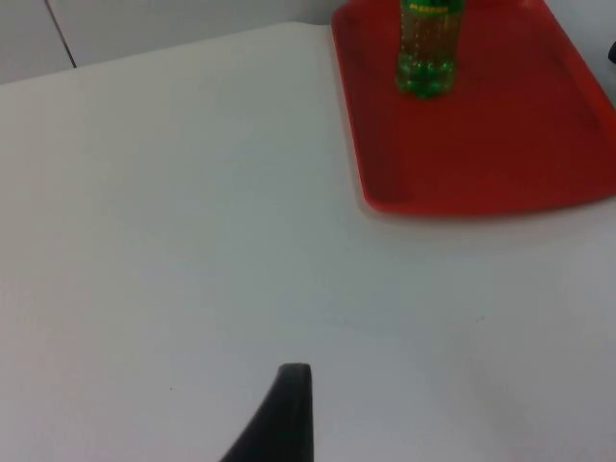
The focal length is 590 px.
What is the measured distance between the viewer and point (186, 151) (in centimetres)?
59.8

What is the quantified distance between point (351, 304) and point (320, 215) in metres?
0.101

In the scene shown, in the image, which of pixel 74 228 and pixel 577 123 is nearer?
pixel 74 228

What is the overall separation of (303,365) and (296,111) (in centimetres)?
30.6

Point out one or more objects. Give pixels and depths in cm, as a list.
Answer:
- tray (500, 155): 56.2 cm

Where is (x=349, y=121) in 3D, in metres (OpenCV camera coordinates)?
(0.038, -0.119, 0.585)

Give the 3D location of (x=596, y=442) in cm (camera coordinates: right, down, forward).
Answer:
(18.6, 13.1, 38.9)

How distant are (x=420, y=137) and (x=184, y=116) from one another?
0.821ft

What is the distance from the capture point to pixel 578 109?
598 millimetres

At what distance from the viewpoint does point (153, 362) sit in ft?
1.469

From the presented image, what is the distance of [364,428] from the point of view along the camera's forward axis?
1.327ft

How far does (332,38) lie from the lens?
2.348ft

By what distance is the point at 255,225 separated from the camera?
1.734 ft

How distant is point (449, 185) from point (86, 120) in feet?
1.277

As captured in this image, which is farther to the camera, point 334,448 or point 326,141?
point 326,141

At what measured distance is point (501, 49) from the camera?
2.205 feet

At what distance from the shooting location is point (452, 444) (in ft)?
1.293

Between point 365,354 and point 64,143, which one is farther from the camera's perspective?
point 64,143
